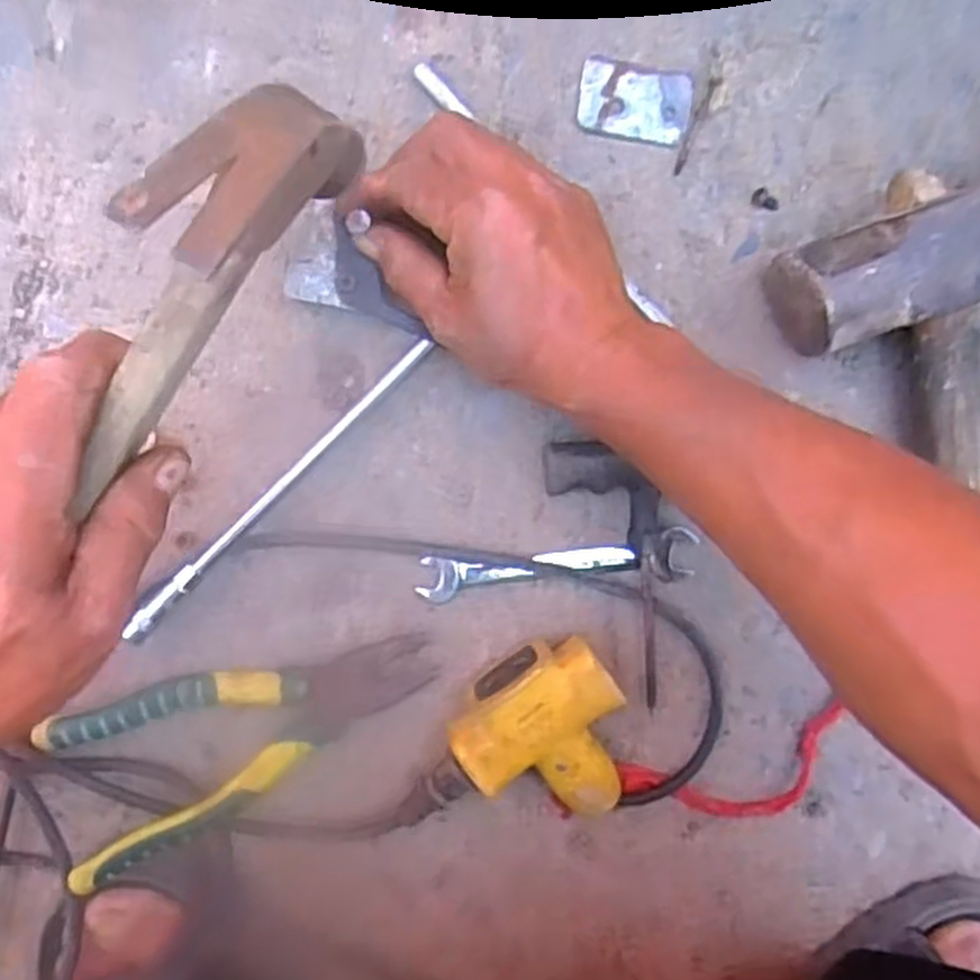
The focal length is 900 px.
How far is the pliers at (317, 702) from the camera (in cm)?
44.3
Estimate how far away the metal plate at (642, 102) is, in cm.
42.5
